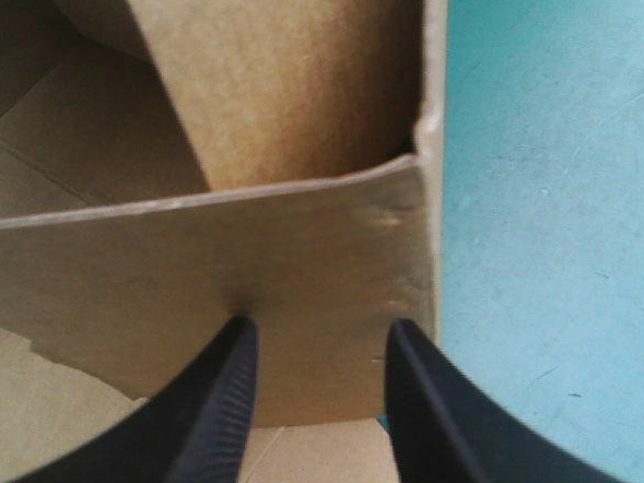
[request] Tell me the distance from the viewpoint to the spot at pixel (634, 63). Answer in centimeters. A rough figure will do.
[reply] about 29 cm
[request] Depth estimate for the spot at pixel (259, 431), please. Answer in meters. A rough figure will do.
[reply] about 0.24 m
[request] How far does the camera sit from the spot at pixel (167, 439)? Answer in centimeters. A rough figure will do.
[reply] about 7 cm
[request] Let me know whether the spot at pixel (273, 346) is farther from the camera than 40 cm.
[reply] no
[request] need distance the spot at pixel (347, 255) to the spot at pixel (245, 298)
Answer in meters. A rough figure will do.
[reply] about 0.03 m
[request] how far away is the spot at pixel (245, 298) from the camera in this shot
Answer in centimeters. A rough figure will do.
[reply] about 12 cm
